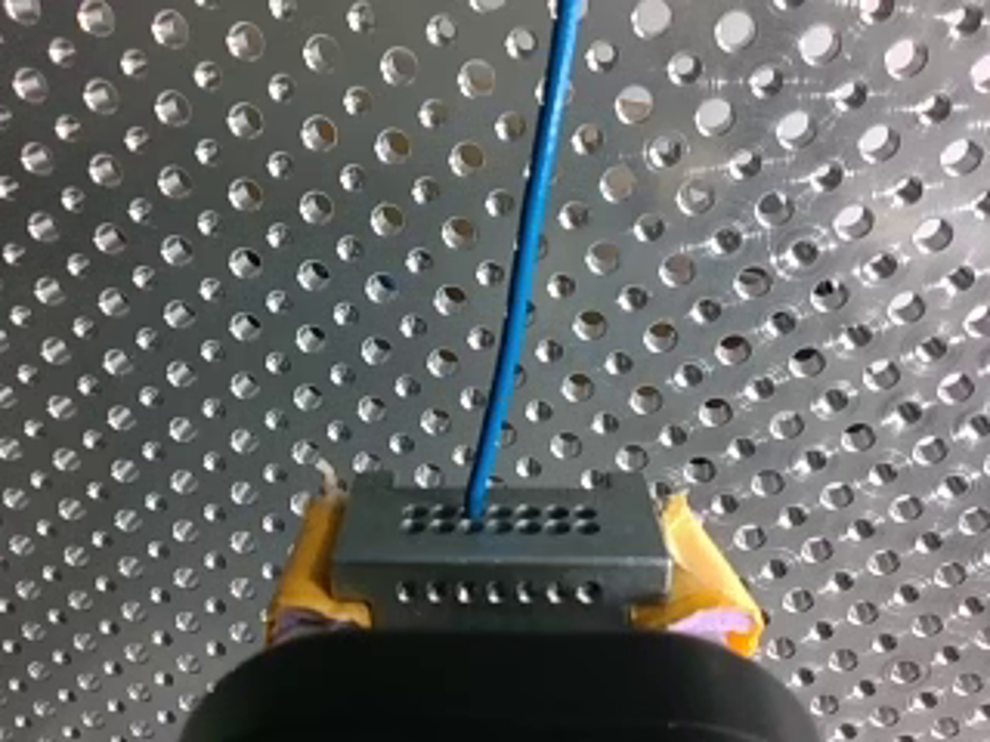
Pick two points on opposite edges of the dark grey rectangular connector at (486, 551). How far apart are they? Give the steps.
Real size ≈ 4.1 cm
Opposite edges: (335, 550), (666, 554)
Size in the image = √((666 - 335)² + (554 - 550)²) = 331 px
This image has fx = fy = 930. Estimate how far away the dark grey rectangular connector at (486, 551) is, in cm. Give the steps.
Depth = focal length × real size / size in the image = 930 × 4.1 / 331 = 11.5 cm
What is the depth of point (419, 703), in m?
0.073
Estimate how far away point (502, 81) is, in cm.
23.5
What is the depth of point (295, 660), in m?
0.078
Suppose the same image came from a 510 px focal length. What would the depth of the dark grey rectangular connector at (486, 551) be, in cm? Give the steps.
Depth = focal length × real size / size in the image = 510 × 4.1 / 331 = 6.3 cm
